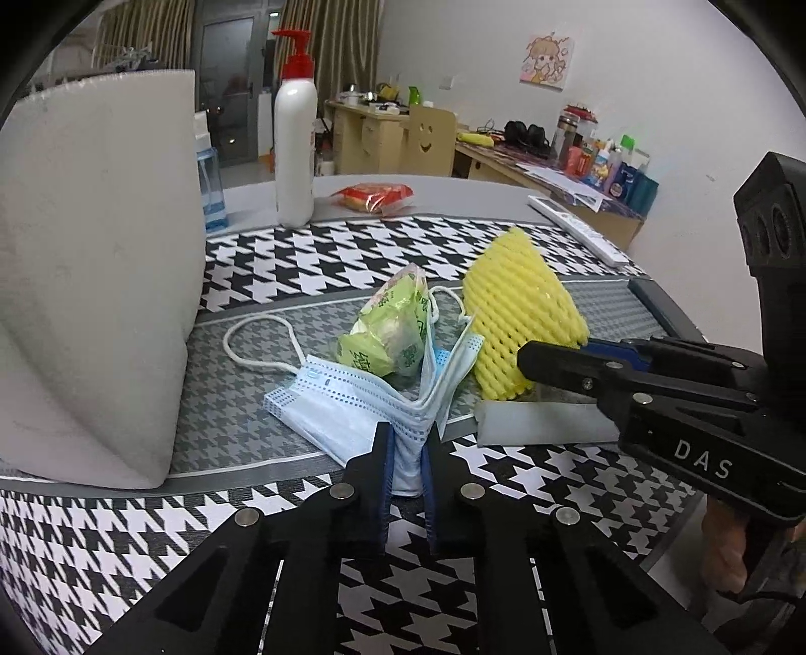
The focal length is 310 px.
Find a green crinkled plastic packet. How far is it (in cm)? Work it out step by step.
Pixel: (390, 330)
Endpoints: (359, 313), (427, 327)
Span in pixels = sqrt((427 - 359)^2 + (327 - 313)^2) = 69 px
Real span: about 3.5 cm
Distance from the camera = focal length * real span / span in pixels = 310 * 3.5 / 69 = 15.7 cm
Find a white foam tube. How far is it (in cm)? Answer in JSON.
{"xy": [539, 429], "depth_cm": 14.8}
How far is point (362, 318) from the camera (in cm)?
15.3
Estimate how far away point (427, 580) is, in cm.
10.2
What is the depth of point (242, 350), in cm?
16.7
